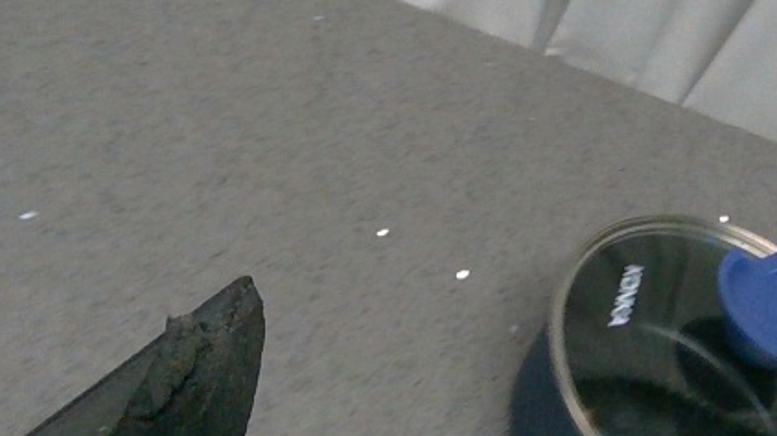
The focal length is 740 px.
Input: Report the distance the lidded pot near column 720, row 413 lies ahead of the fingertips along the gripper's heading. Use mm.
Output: 138 mm
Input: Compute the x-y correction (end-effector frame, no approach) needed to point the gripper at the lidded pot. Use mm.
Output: right 85 mm, down 175 mm
